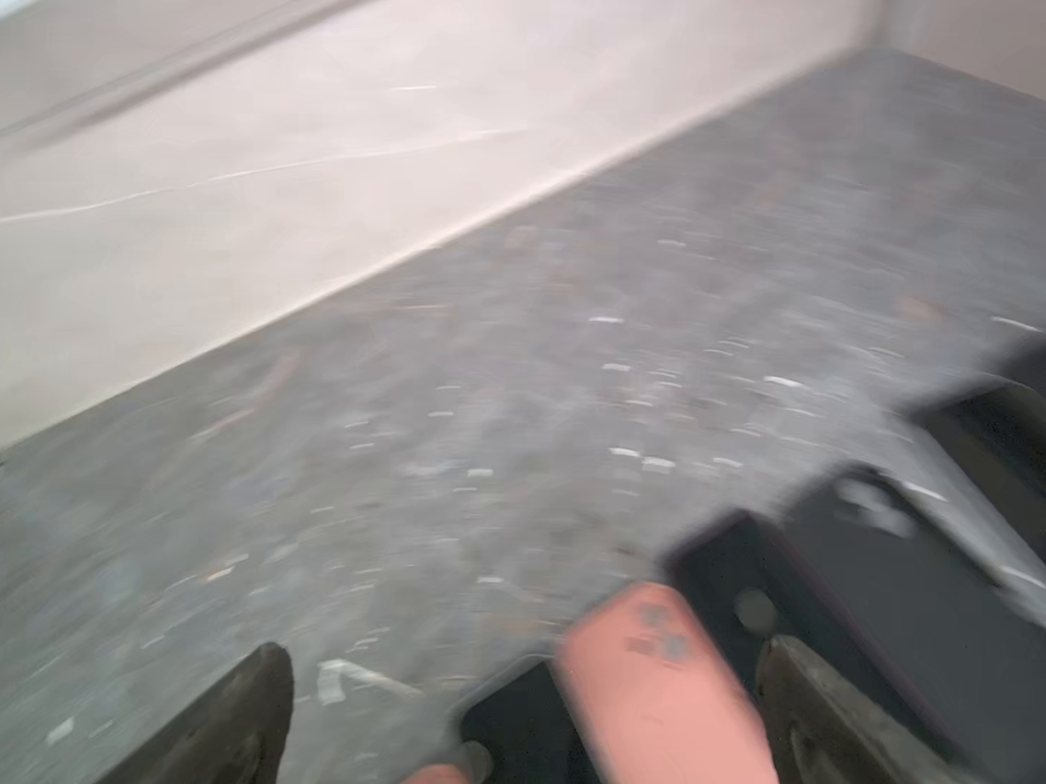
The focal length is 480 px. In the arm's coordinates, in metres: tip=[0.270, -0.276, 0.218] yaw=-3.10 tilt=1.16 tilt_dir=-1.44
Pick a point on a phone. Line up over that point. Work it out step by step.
Phone: pixel (525, 744)
Where the gripper would land: (604, 768)
Gap right in the picture ≈ -0.042 m
Gap up in the picture ≈ 0.011 m
Picture right, in the arm's axes = (cos(yaw), sin(yaw)) = (cos(-3.10), sin(-3.10)) = (-0.999, -0.042)
Picture up, in the arm's axes = (-sin(yaw), cos(yaw)) = (0.042, -0.999)
Move = gap right × picture right + gap up × picture up = -0.042 × (-0.999, -0.042) + 0.011 × (0.042, -0.999) = (0.042, -0.009) m
New position = tip + move = (0.270, -0.276) + (0.042, -0.009) = (0.312, -0.285) m
Length of the move = √(0.042² + (-0.009)²) = 0.043 m
Lined up before the move (within 0.02 m)? 0.043 ≥ 0.02, so no
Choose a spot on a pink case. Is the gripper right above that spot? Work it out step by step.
Pink case: pixel (656, 709)
Where the gripper would land: (604, 768)
Gap right in the picture ≈ 0.030 m
Gap up in the picture ≈ 0.024 m
Picture right, in the arm's axes = (cos(yaw), sin(yaw)) = (cos(-3.10), sin(-3.10)) = (-0.999, -0.042)
Picture up, in the arm's axes = (-sin(yaw), cos(yaw)) = (0.042, -0.999)
Move = gap right × picture right + gap up × picture up = 0.030 × (-0.999, -0.042) + 0.024 × (0.042, -0.999) = (-0.029, -0.025) m
New position = tip + move = (0.270, -0.276) + (-0.029, -0.025) = (0.241, -0.301) m
Length of the move = √((-0.029)² + (-0.025)²) = 0.038 m
Lined up (within 0.02 m)? 0.038 ≥ 0.02, so no
